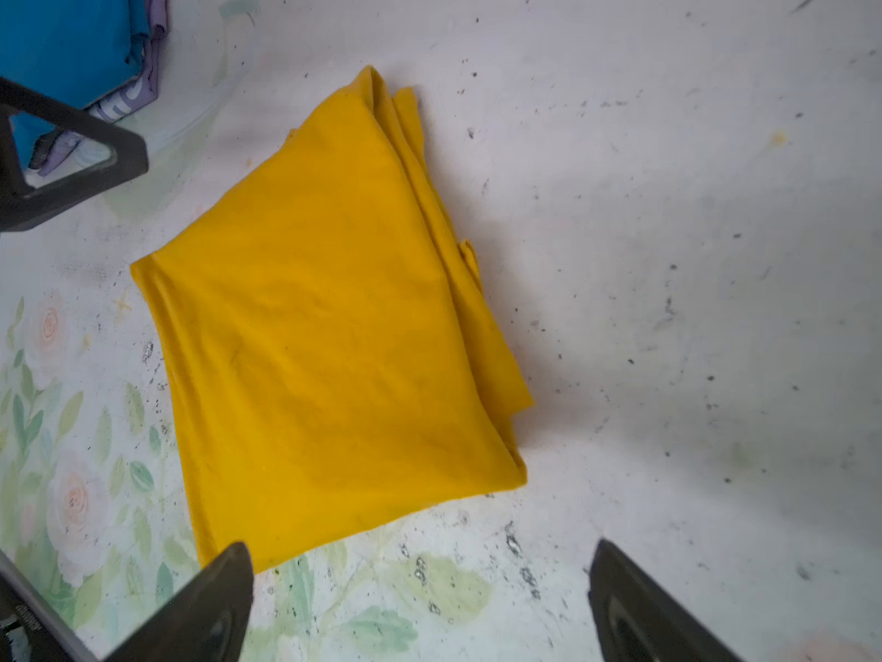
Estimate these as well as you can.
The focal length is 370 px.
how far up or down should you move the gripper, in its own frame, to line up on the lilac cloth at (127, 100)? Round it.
12 centimetres up.
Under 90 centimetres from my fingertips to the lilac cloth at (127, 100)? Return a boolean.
True
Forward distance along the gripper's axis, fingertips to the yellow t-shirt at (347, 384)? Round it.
Roughly 10 centimetres.
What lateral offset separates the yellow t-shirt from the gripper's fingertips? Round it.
3 centimetres left.
